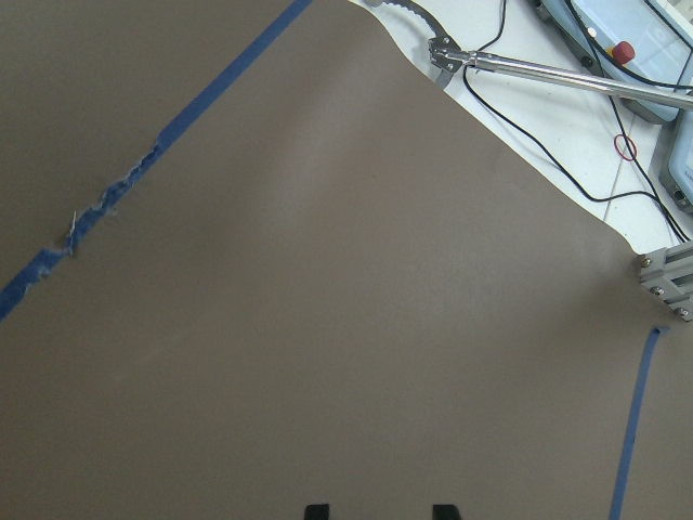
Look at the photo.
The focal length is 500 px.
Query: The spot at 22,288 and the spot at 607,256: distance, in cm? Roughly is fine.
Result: Somewhere around 44 cm.
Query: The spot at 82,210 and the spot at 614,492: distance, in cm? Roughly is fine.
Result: Somewhere around 40 cm.
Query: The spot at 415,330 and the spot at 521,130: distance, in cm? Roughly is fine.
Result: Somewhere around 38 cm.
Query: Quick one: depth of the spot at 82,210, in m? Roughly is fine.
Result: Approximately 0.28 m.
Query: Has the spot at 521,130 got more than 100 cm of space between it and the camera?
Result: No
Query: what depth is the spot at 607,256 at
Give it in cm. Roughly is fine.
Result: It's roughly 44 cm from the lens.
